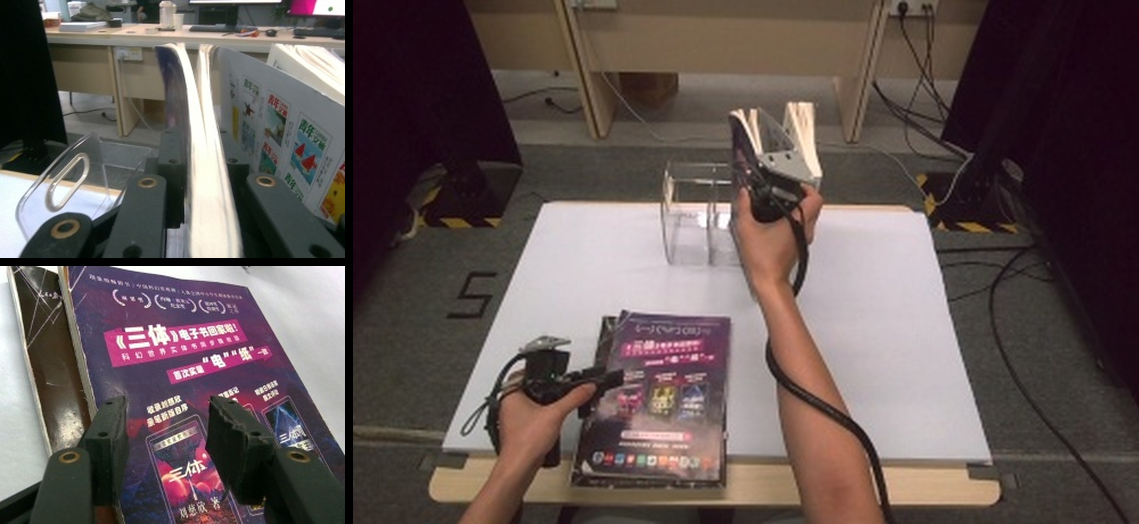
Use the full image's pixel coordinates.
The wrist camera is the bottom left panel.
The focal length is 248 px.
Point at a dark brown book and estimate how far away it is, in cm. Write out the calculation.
Pixel: (49, 375)
Endpoints: (25, 359), (72, 348)
Apparent span = √((72 - 25)² + (359 - 348)²) = 48 px
Physical span ≈ 2.7 cm
Depth = focal length · physical span / apparent span = 248 · 2.7 / 48 = 14.0 cm
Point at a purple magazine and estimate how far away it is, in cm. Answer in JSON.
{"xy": [180, 351], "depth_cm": 17.0}
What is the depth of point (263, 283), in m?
0.297
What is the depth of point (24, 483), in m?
0.113
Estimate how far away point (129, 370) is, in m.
0.147
